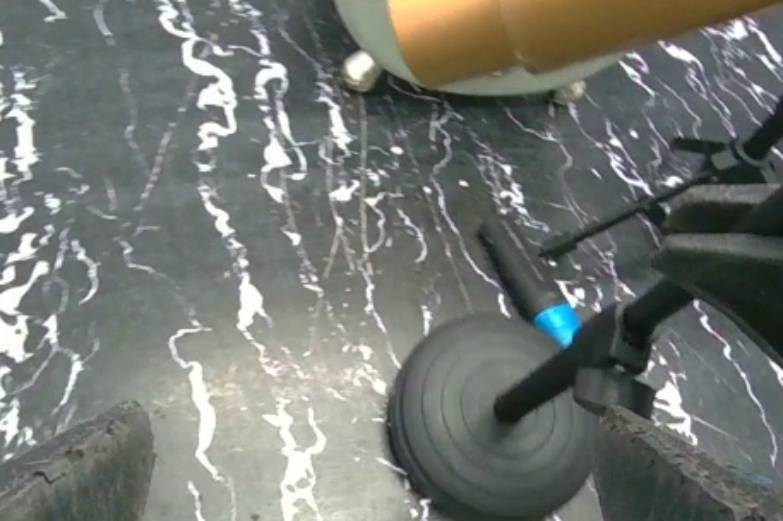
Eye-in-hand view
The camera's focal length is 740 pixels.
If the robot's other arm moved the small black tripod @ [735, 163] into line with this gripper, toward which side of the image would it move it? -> Left
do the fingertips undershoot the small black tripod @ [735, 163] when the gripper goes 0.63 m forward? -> No
